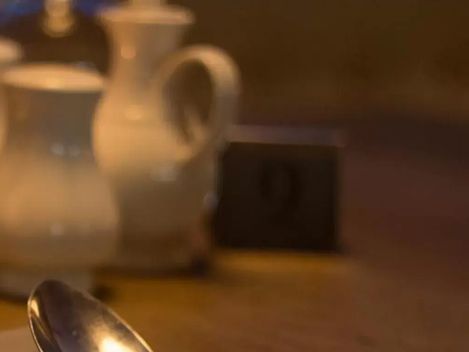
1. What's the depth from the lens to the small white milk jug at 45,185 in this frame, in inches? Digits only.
28.6
